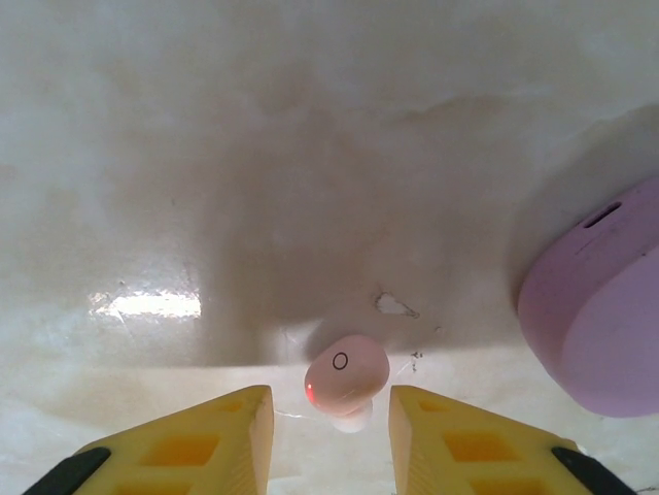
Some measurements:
Measured from the camera, the spot at pixel [509, 208] is 4 in away.
Looking through the camera, the bench at [310, 156] is about 3 in away.
The range from the camera to the spot at pixel [207, 321] is 4 in.
Measured from the camera, the spot at pixel [475, 100] is 3 in away.
The spot at pixel [281, 162] is at a depth of 3 in.
The range from the camera to the spot at pixel [328, 271] is 4 in.
